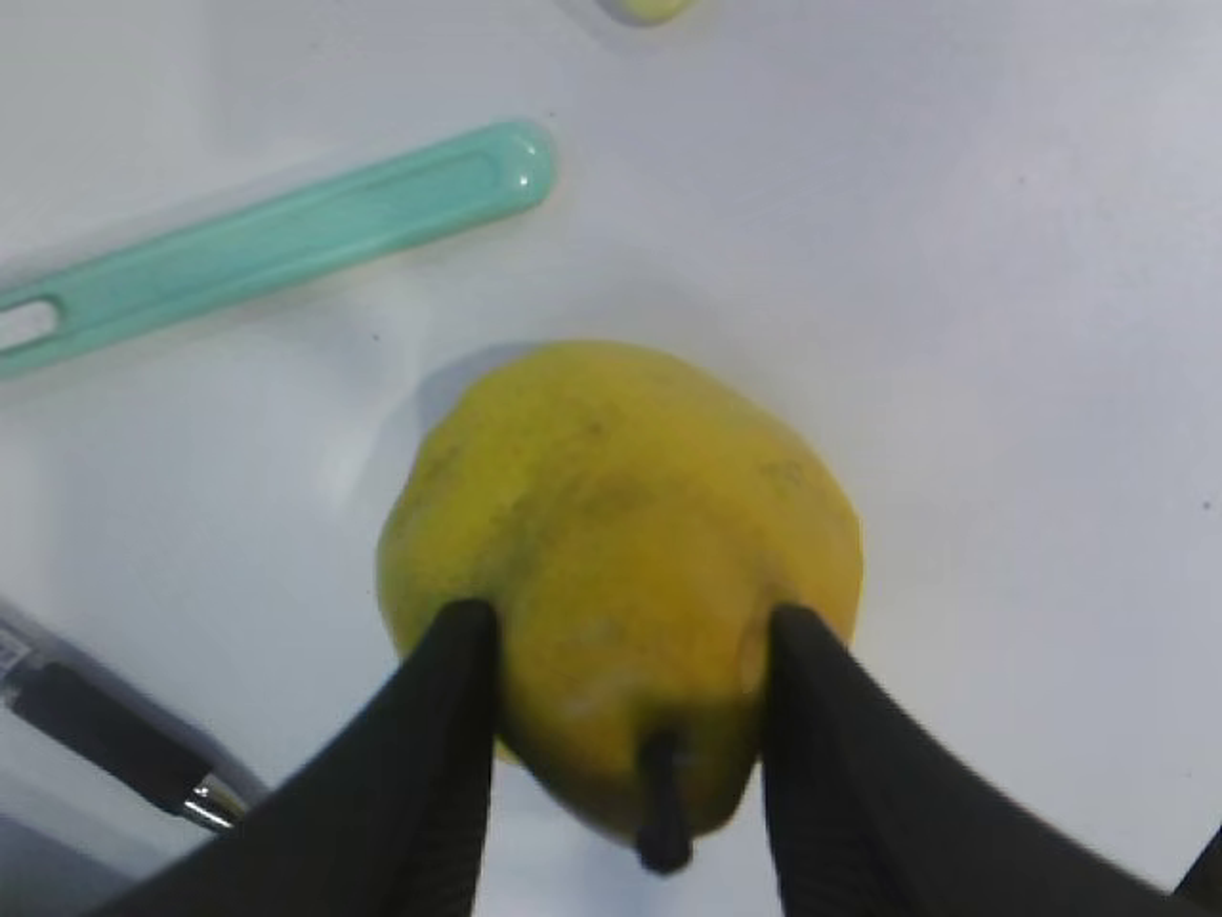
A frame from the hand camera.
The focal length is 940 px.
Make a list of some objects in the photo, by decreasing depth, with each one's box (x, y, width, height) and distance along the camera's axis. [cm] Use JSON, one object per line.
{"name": "black and silver pen", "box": [0, 623, 248, 210], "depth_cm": 18.3}
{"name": "teal plastic handle", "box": [0, 122, 556, 256], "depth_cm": 16.4}
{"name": "yellow object", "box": [378, 342, 485, 495], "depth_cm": 11.1}

